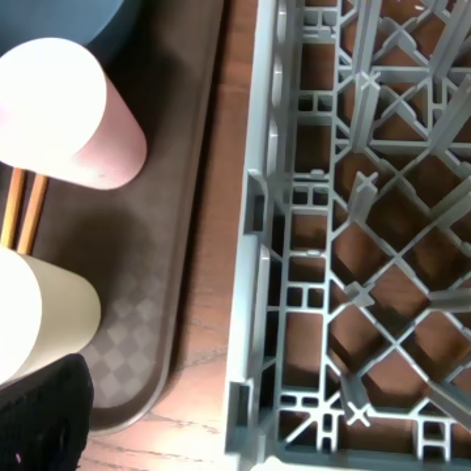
<question>Right or left: which way to slide the gripper toward the pink cup at x=58, y=128? Tell me briefly.</question>
<answer>From what I can see, left.</answer>
<question>Lateral offset, tool tip to the white cup at x=0, y=313? Tell me briefly.</question>
<answer>150 mm left.</answer>
<question>How far must you still advance to be level with the pink cup at x=58, y=128? Tell me briefly.</question>
<answer>About 161 mm along the axis.</answer>
<question>I'm the arm. In my wrist camera, how far is the pink cup at x=58, y=128 above or below where I'm pointing? Tell me briefly.</question>
<answer>Target offset 27 mm up.</answer>
<question>Camera distance of the white cup at x=0, y=313? Answer in a sentence.</question>
<answer>I'd estimate 217 mm.</answer>
